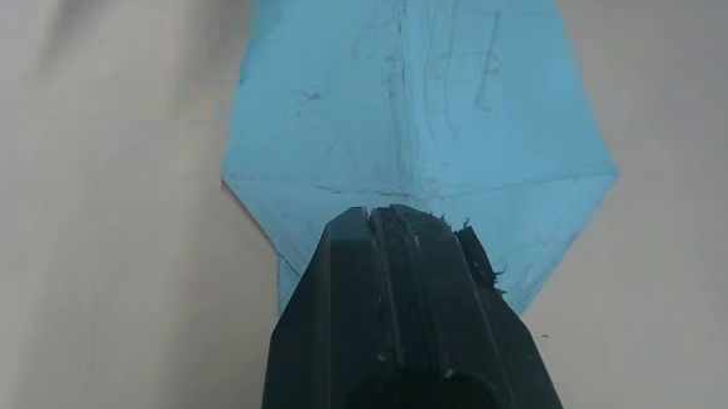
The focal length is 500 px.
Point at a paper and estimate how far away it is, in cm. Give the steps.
Position in the image: (409, 78)
Endpoints: (233, 106), (599, 134)
Span in pixels = √((599 − 233)² + (134 − 106)²) = 367 px
Physical span ≈ 8.4 cm
Distance = focal length × physical span / span in pixels = 500 × 8.4 / 367 = 11.4 cm
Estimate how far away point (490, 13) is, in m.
0.125
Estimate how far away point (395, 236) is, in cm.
7.1
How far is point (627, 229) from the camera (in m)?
0.099
